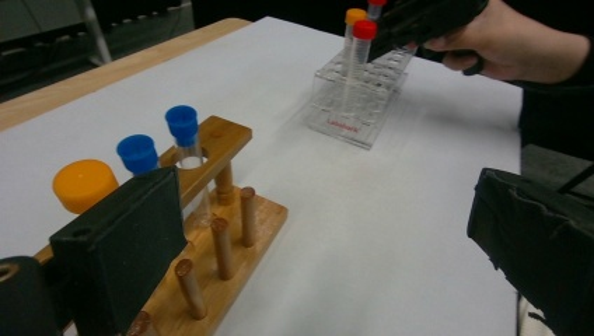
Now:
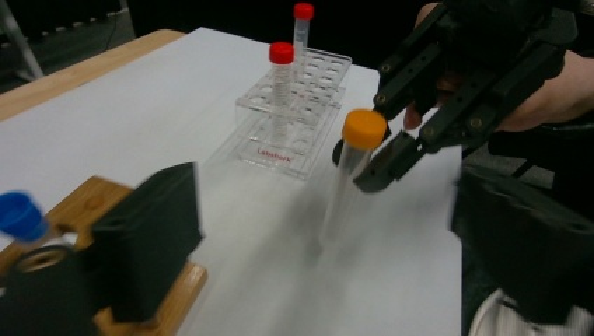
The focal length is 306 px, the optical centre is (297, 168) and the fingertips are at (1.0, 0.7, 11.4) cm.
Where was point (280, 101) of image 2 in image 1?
[354, 75]
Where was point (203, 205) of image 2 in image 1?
[279, 161]
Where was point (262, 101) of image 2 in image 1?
[337, 75]
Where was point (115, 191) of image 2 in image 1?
[231, 127]
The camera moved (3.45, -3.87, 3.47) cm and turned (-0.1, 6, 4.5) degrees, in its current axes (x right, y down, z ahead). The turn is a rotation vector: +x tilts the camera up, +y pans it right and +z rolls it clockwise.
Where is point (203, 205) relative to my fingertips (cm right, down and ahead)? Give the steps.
In image 1: (279, 161)
Lens distortion: small
Corrected for the turn = (279, 161) rotated by (0.1, -6, -4.5) degrees = (246, 163)
Shift in x = 246 - 203 = 43 px
Pixels from centre = 246 - 297 = -51 px
Depth = (focal length * move right - pixels from centre * move ahead) / shift = (306 * 3.45 - (-51) * 3.47) / 43 = (1055.7 - (-176.97)) / 43 = 1232.67 / 43 = 28.7 cm
Right of the camera = (x - centre x) * depth / focal length = (203 - 297) * 28.7 / 306 = -8.8 cm
Down from the camera = (y - centre y) * depth / focal length = (205 - 168) * 28.7 / 306 = 3.5 cm
Offset = (right, down, depth) - fingertips = (-8.8, 3.5, 28.7) - (1.0, 0.7, 11.4) = (-9.8, 2.8, 17.3) cm
Between the fingers? no
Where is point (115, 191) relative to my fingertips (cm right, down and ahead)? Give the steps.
In image 1: (231, 127)
Lens distortion: small
Corrected for the turn = (231, 127) rotated by (0.1, -6, -4.5) degrees = (193, 132)
Shift in x = 193 - 115 = 78 px
Pixels from centre = 193 - 297 = -104 px
Depth = (focal length * move right - pixels from centre * move ahead) / shift = (306 * 3.45 - (-104) * 3.47) / 78 = (1055.7 - (-360.88)) / 78 = 1416.58 / 78 = 18.2 cm
Right of the camera = (x - centre x) * depth / focal length = (115 - 297) * 18.2 / 306 = -10.8 cm
Down from the camera = (y - centre y) * depth / focal length = (191 - 168) * 18.2 / 306 = 1.4 cm
Offset = (right, down, depth) - fingertips = (-10.8, 1.4, 18.2) - (1.0, 0.7, 11.4) = (-11.8, 0.7, 6.8) cm
Between the fingers? no
